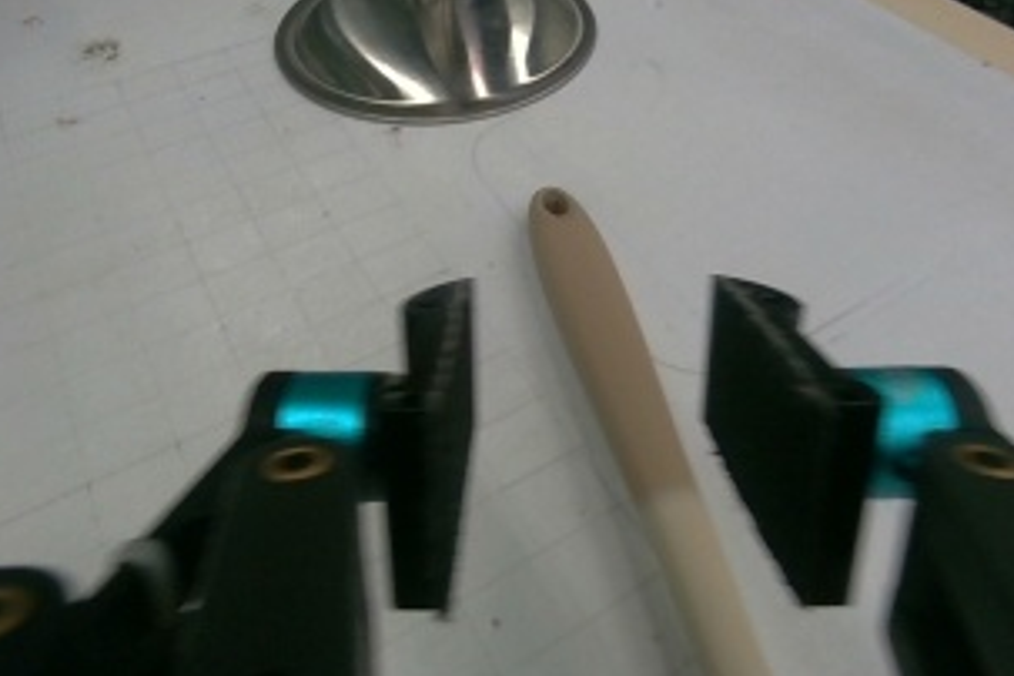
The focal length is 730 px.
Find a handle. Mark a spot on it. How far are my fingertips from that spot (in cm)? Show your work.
Where the fingertips would meet: at (575, 356), depth ≈ 11.2 cm
Handle: at (583, 289), depth ≈ 21.6 cm
Ahead = object depth - fingertip depth = 21.6 - 11.2 = 10.4 cm
Right of the fingertips ≈ 1.1 cm
Down from the fingertips ≈ -1.4 cm
Distance = sqrt(ahead^2 + right^2 + down^2) = sqrt(10.4^2 + 1.1^2 + (-1.4)^2) = 10.6 cm
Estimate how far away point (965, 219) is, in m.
0.26
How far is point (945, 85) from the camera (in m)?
0.31
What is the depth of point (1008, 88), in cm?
30.6
